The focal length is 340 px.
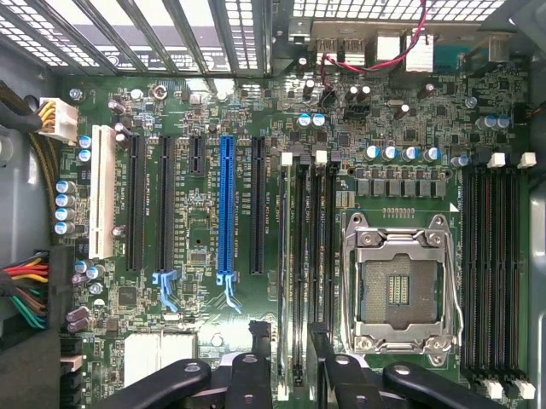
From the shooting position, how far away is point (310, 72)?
22.9 cm

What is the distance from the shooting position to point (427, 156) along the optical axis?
0.22 meters

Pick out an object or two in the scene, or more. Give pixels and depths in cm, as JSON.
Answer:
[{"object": "ram", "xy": [281, 256], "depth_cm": 22.6}, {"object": "CPU socket", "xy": [400, 285], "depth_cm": 22.5}, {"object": "motherboard", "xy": [409, 128], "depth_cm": 22.9}]

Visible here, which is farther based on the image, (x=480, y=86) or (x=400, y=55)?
(x=480, y=86)

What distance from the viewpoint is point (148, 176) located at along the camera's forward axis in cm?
22.7

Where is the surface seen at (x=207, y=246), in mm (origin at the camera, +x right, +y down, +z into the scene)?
(-44, 26, 227)

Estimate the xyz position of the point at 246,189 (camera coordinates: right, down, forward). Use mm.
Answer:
(-17, -13, 228)

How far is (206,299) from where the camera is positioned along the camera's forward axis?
0.23 m

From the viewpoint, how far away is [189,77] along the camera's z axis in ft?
0.75

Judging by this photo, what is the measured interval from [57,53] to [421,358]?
0.991 feet

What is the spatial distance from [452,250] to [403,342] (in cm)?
7.0

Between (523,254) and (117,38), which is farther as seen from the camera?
(523,254)

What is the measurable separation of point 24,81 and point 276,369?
242 mm

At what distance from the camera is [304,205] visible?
8.91 inches

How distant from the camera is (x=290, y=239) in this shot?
0.23m

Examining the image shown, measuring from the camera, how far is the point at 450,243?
22.5 cm

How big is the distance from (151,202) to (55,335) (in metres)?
0.10
